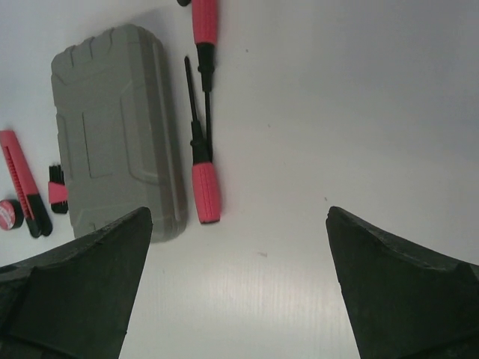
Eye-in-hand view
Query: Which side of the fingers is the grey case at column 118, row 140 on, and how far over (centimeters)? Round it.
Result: Something like 11 cm to the left.
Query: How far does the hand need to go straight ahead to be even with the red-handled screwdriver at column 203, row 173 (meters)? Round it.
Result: 0.09 m forward.
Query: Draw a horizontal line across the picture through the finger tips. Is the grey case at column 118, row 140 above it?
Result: Yes.
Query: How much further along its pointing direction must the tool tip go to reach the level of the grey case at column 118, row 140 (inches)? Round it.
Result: 4 in or so.
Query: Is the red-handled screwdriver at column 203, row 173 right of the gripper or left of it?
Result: Left, no doubt.
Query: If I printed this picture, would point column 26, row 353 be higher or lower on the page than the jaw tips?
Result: Point column 26, row 353 is lower in the picture.
